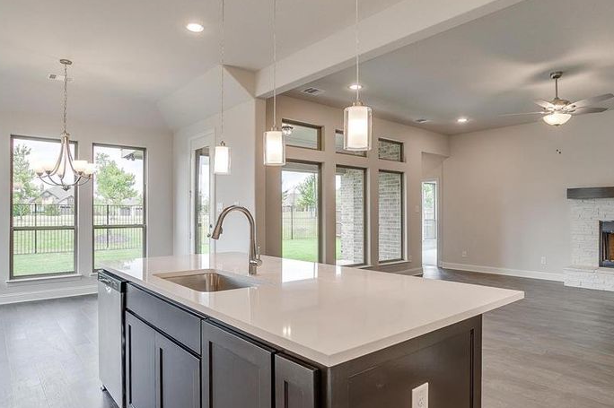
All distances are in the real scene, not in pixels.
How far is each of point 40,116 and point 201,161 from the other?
7.45 ft

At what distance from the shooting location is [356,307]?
1.41 m

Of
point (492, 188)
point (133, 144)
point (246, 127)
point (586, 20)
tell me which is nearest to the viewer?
point (586, 20)

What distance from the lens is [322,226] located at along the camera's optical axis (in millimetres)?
6084

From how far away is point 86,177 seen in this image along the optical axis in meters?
5.10

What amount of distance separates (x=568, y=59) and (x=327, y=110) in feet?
10.2

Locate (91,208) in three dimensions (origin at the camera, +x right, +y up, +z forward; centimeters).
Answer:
(-327, -8, 599)

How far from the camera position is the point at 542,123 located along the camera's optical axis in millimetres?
7211

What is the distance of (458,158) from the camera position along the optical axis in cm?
852

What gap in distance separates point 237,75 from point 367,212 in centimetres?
321

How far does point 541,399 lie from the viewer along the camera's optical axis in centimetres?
255

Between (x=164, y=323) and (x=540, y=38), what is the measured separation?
13.6 ft

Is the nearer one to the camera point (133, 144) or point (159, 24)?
point (159, 24)

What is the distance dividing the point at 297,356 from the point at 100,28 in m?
3.66

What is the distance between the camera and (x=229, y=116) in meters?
5.31

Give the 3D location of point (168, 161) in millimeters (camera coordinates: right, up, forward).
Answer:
(-2352, 706, 6750)

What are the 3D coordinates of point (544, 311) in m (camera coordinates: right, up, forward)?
(2.93, -1.34, 4.83)

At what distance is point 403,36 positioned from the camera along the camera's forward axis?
3.19 metres

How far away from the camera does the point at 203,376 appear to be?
1.46 metres

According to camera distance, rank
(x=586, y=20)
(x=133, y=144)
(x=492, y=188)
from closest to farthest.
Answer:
(x=586, y=20), (x=133, y=144), (x=492, y=188)

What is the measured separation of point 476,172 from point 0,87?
8005mm

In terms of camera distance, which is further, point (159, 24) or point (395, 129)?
point (395, 129)

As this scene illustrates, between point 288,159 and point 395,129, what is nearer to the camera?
point 288,159
